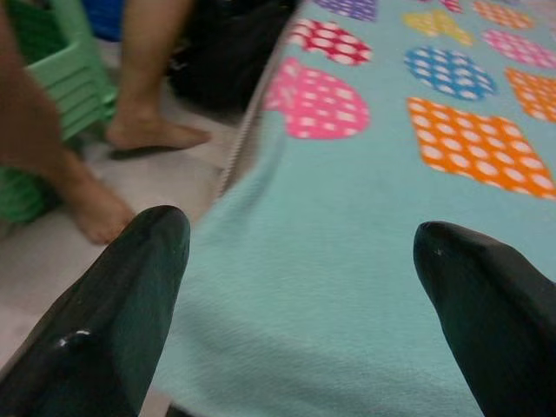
In this picture, how far from the camera is the spot at [432, 94]?
A: 97 mm B: 261 mm C: 428 mm D: 159 mm
C: 428 mm
I'm trying to tell which is farther from the camera, the spot at [225, 241] or the spot at [175, 280].
A: the spot at [225, 241] B: the spot at [175, 280]
A: the spot at [225, 241]
Of the spot at [482, 364] and the spot at [341, 249], is the latter farther from the camera?
A: No B: Yes
B: Yes
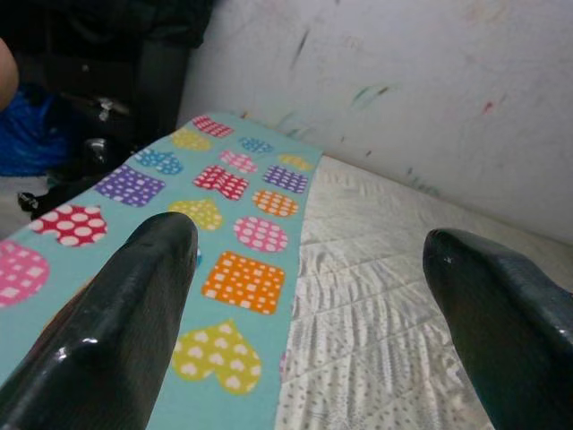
In this picture, how far from the camera is the spot at [171, 299]?
A: 114 mm B: 160 mm C: 81 mm D: 58 mm
C: 81 mm
I'm trying to tell which is farther from the camera, the spot at [215, 387] or the spot at [333, 159].
A: the spot at [333, 159] B: the spot at [215, 387]
A: the spot at [333, 159]
Of the spot at [49, 132] and the spot at [340, 273], is the latter farther from the camera?
A: No B: Yes
A: No
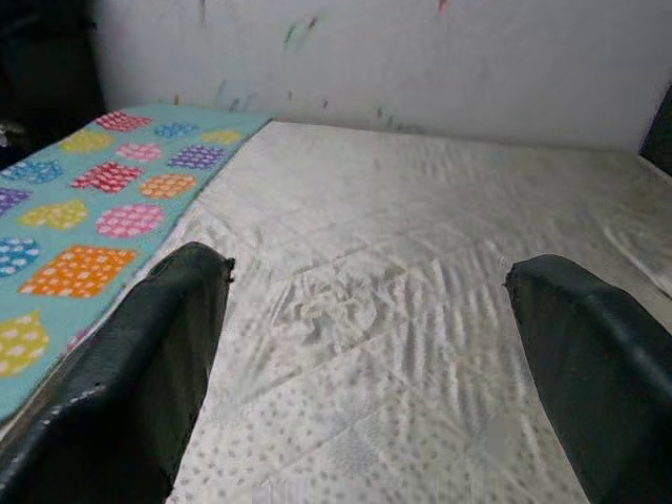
In this picture, how far from the camera is the spot at [309, 198]?
A: 2954 mm B: 969 mm C: 1692 mm
B: 969 mm
I'm trying to tell which is farther from the camera, the spot at [56, 208] or the spot at [323, 359].
A: the spot at [56, 208] B: the spot at [323, 359]
A: the spot at [56, 208]
Of the spot at [141, 180] and the spot at [410, 28], is the latter farther from the camera?
A: No B: Yes
B: Yes
